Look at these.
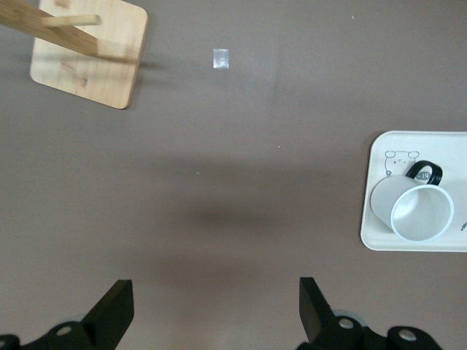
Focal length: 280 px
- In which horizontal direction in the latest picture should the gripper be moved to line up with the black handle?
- right
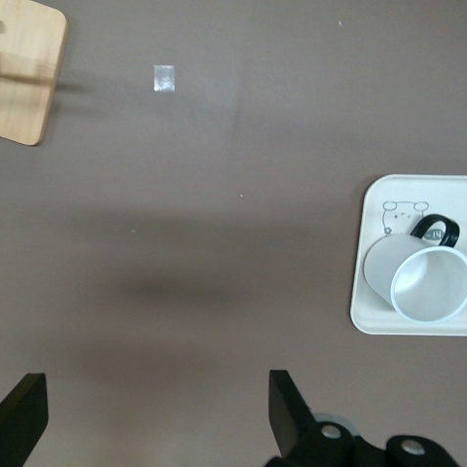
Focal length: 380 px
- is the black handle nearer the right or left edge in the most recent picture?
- right
